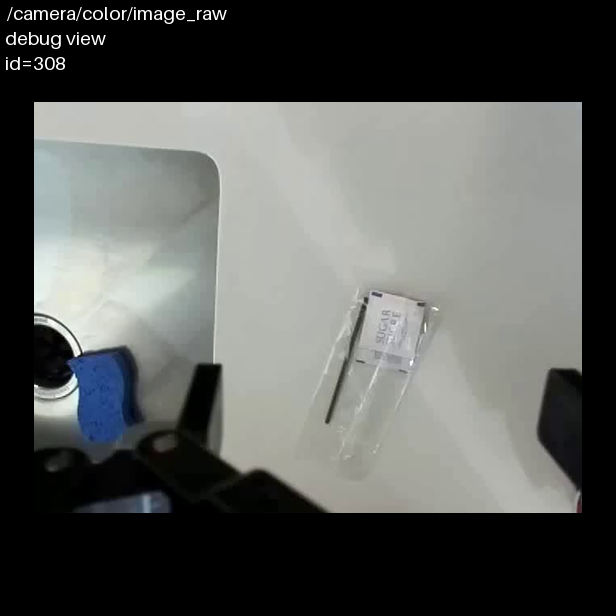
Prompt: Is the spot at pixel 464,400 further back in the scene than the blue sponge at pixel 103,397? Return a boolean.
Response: False

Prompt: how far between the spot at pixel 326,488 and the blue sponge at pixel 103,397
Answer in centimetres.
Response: 33.4

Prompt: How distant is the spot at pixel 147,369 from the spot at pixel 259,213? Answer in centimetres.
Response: 34.0

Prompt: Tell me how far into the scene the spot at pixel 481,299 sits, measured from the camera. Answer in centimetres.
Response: 47.3

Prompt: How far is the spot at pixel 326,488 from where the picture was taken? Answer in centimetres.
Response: 54.1

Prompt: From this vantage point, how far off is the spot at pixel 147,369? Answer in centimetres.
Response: 73.6

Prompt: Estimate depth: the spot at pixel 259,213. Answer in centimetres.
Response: 48.0

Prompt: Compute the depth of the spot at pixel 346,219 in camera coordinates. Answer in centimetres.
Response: 47.1

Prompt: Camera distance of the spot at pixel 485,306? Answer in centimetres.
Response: 47.5

